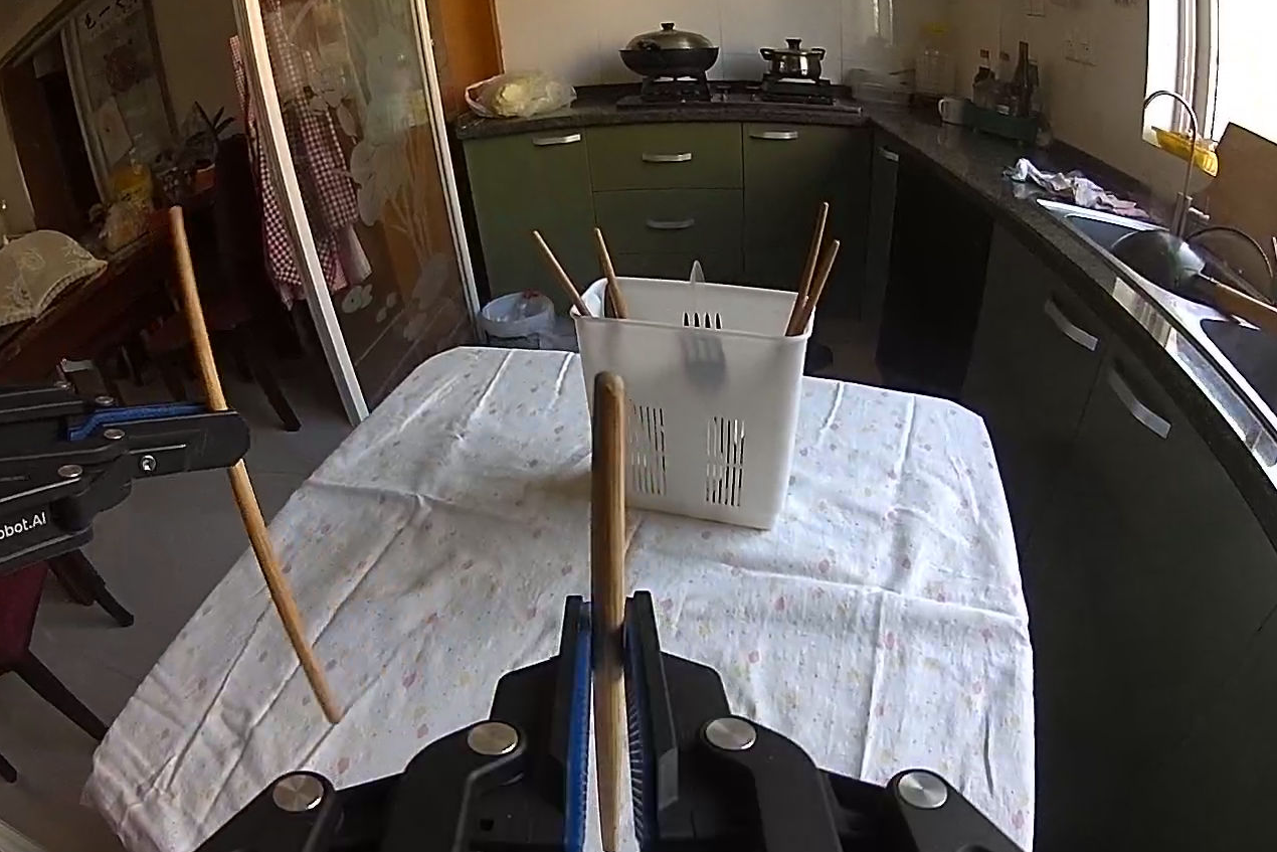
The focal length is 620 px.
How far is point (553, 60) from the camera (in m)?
1.964
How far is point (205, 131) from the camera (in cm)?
198.9
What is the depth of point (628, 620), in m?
0.112
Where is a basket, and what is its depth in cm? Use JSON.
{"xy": [688, 418], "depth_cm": 38.5}
